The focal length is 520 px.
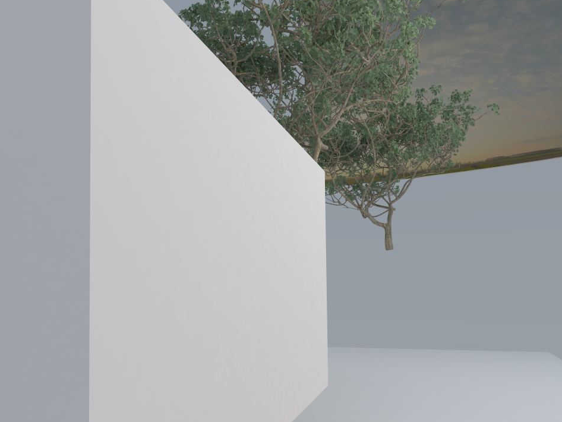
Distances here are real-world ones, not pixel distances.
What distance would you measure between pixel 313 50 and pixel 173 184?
17.5 ft

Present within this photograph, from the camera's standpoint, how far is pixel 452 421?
21.0 ft

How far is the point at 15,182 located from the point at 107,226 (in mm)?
363

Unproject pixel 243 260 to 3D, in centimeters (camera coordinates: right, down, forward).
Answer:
(-23, 31, 320)

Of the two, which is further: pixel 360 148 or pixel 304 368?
pixel 360 148

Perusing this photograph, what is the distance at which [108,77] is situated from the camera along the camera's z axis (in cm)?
193

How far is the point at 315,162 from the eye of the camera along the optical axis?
17.8ft

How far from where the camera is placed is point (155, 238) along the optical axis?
2177mm

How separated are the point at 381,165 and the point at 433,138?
6763mm

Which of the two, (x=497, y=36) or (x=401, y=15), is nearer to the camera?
(x=401, y=15)

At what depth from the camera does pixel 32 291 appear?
5.87 feet

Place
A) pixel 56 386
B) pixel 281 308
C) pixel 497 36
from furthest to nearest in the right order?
pixel 497 36 → pixel 281 308 → pixel 56 386

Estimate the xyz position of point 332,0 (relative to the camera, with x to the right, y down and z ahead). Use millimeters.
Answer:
(672, -2716, 7098)

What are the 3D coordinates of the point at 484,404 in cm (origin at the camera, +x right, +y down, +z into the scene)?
(291, 276, 731)

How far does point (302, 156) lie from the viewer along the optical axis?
4.87 metres

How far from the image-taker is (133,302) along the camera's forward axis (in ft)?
6.50

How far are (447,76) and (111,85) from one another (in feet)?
60.6

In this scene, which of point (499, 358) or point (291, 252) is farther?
point (499, 358)

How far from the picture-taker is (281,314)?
3961mm

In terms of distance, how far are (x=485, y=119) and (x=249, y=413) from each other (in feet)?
55.2

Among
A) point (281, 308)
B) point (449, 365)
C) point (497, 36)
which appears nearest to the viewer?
point (281, 308)

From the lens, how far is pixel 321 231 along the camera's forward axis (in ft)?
18.4

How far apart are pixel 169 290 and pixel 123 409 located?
1.83 ft
